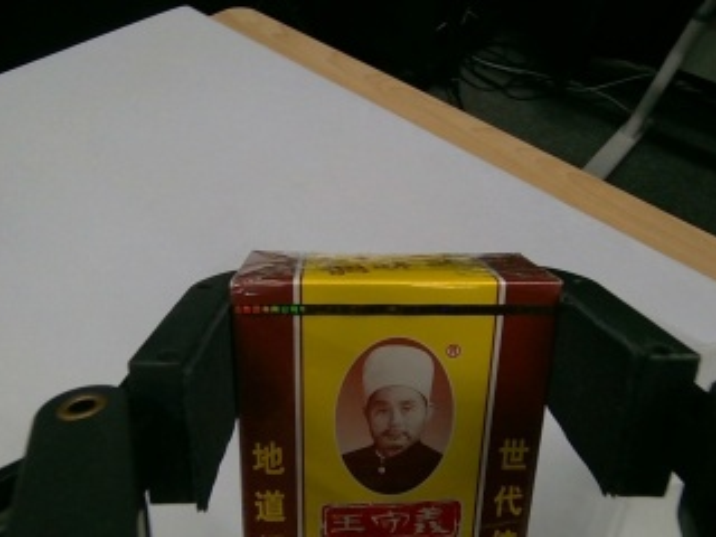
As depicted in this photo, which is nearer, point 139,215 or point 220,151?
point 139,215

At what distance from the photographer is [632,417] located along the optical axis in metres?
0.07

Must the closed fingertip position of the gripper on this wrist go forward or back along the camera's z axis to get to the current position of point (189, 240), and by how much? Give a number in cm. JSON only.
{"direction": "forward", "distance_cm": 18.9}

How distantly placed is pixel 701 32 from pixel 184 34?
4.834ft

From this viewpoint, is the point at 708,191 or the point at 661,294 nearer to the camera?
the point at 661,294

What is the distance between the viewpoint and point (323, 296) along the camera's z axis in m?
0.08

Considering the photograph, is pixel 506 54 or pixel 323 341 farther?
pixel 506 54

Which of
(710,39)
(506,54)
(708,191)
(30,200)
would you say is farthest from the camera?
(506,54)

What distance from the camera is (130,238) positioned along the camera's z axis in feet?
0.98

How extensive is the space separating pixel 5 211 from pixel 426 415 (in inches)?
12.70

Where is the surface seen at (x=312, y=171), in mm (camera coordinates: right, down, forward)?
(-33, -70, 351)

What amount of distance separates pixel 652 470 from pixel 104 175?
348mm

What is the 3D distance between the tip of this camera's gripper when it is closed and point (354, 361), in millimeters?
29

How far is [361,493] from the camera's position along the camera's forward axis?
92 mm

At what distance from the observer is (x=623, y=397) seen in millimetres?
69

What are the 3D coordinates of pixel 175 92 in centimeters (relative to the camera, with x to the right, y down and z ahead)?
(-14.9, -14.4, 39.3)

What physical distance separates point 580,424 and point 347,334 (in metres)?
0.04

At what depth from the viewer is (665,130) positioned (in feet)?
5.41

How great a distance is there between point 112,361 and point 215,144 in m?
0.18

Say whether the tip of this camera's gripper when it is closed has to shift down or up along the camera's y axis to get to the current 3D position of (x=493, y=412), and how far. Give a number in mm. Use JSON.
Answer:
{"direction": "down", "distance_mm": 20}

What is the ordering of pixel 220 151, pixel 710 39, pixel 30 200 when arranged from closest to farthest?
1. pixel 30 200
2. pixel 220 151
3. pixel 710 39

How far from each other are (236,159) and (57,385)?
18.8 cm

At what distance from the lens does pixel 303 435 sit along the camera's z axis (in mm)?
89

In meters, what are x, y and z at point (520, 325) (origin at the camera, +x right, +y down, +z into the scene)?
(0.028, 0.010, 0.086)

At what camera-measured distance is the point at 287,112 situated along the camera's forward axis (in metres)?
0.39

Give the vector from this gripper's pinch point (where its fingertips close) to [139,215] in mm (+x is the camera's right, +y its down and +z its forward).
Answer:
(-147, -40, 197)

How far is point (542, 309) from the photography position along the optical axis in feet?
0.28
